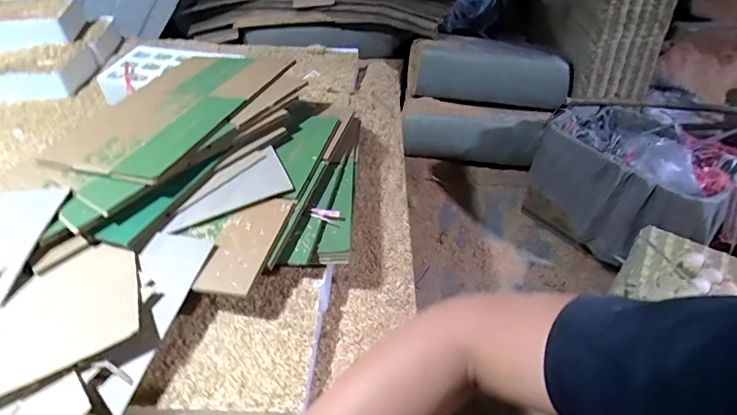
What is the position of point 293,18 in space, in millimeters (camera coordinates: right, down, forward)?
(-361, -914, 2177)

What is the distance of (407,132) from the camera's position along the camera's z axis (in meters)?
2.560

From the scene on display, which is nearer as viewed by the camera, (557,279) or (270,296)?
(270,296)

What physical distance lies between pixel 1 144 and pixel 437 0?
6.099 ft

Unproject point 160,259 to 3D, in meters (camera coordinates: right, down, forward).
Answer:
(-0.288, 0.072, 0.620)

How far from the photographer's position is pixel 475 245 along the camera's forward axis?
6.635 feet

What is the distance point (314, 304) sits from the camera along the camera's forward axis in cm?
64.6

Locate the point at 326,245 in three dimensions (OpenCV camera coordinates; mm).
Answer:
(-67, 59, 707)

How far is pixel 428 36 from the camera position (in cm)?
243.4

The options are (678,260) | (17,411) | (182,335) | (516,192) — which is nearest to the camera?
(17,411)

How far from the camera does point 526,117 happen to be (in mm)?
2539

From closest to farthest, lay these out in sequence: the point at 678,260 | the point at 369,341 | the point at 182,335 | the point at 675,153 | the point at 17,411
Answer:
the point at 17,411 < the point at 182,335 < the point at 369,341 < the point at 678,260 < the point at 675,153

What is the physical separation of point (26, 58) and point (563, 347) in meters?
1.342

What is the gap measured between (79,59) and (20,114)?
22.0 centimetres

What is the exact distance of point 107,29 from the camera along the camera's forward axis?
1.303m

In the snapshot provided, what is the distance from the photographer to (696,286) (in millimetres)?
1062

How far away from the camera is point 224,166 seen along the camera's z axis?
0.748 meters

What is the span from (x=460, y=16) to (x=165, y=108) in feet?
6.978

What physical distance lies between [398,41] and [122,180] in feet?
6.566

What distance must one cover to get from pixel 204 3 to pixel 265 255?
6.362ft

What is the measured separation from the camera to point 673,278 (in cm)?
106.9

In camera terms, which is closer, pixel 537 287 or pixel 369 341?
pixel 369 341

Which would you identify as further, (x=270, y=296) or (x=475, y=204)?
(x=475, y=204)
